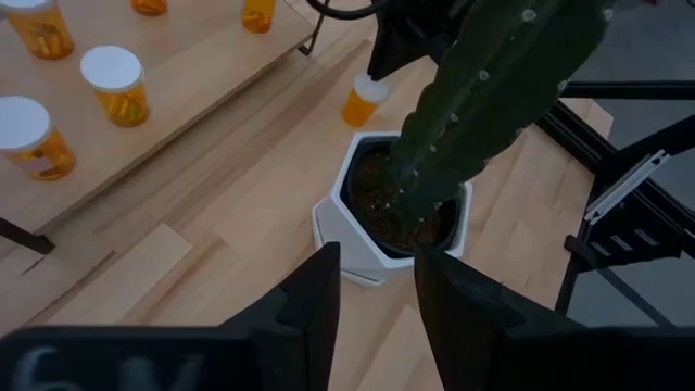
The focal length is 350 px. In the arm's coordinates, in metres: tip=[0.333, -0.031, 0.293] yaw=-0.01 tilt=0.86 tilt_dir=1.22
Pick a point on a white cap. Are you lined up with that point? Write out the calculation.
White cap: at (25, 118)
Where the gripper would land if it went straight down: (254, 335)
Offset right in the image ≈ -0.199 m
Offset up in the image ≈ 0.137 m
Image right, in the arm's axes = (cos(yaw), sin(yaw)) = (cos(-0.01), sin(-0.01)) = (1.000, -0.010)
Image up, in the arm's axes = (-sin(yaw), cos(yaw)) = (0.010, 1.000)
Move = offset right × image right + offset up × image up = -0.199 × (1.000, -0.010) + 0.137 × (0.010, 1.000) = (-0.198, 0.139) m
Target = tip + move = (0.333, -0.031) + (-0.198, 0.139) = (0.135, 0.108) m
Distance to move = √((-0.198)² + 0.139²) = 0.242 m
Lined up (within 0.02 m)? 0.242 ≥ 0.02, so no
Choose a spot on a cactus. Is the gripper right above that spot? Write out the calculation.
Cactus: at (527, 41)
Where the gripper would land if it went straight down: (254, 335)
Offset right in the image ≈ 0.069 m
Offset up in the image ≈ 0.104 m
Image right, in the arm's axes = (cos(yaw), sin(yaw)) = (cos(-0.01), sin(-0.01)) = (1.000, -0.010)
Image up, in the arm's axes = (-sin(yaw), cos(yaw)) = (0.010, 1.000)
Move = offset right × image right + offset up × image up = 0.069 × (1.000, -0.010) + 0.104 × (0.010, 1.000) = (0.070, 0.103) m
Target = tip + move = (0.333, -0.031) + (0.070, 0.103) = (0.403, 0.072) m
Distance to move = √(0.070² + 0.103²) = 0.125 m
Lined up (within 0.02 m)? 0.125 ≥ 0.02, so no
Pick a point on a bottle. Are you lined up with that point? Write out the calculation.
Bottle: at (112, 70)
Where the gripper would land if it went straight down: (254, 335)
Offset right in the image ≈ -0.158 m
Offset up in the image ≈ 0.197 m
Image right, in the arm's axes = (cos(yaw), sin(yaw)) = (cos(-0.01), sin(-0.01)) = (1.000, -0.010)
Image up, in the arm's axes = (-sin(yaw), cos(yaw)) = (0.010, 1.000)
Move = offset right × image right + offset up × image up = -0.158 × (1.000, -0.010) + 0.197 × (0.010, 1.000) = (-0.156, 0.199) m
Target = tip + move = (0.333, -0.031) + (-0.156, 0.199) = (0.177, 0.168) m
Distance to move = √((-0.156)² + 0.199²) = 0.253 m
Lined up (within 0.02 m)? 0.253 ≥ 0.02, so no
